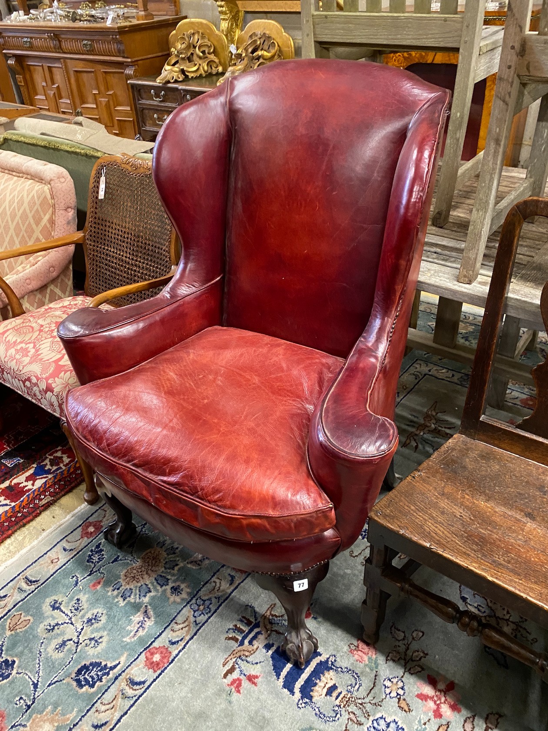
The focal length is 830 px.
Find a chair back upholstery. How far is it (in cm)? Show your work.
Location: (298, 191)
Edges: (237, 326), (357, 63)
Size in the image = √((357 - 237)² + (326 - 63)²) = 289 px
Actual size ≈ 71.0 cm
Depth = focal length · actual size / size in the image = 830 · 71.0 / 289 = 203.9 cm
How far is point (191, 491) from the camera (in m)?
1.731
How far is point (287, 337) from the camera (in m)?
2.153
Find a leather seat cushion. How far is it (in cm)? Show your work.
Location: (213, 434)
Edges: (66, 404), (305, 452)
Size in the image = √((305 - 66)² + (452 - 404)²) = 244 px
Actual size ≈ 54.1 cm
Depth = focal length · actual size / size in the image = 830 · 54.1 / 244 = 184.0 cm
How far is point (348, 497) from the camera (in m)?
1.662
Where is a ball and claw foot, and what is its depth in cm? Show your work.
Location: (296, 608)
Edges: (292, 574), (301, 666)
Size in the image = √((301 - 292)² + (666 - 574)²) = 92 px
Actual size ≈ 20.9 cm
Depth = focal length · actual size / size in the image = 830 · 20.9 / 92 = 188.6 cm
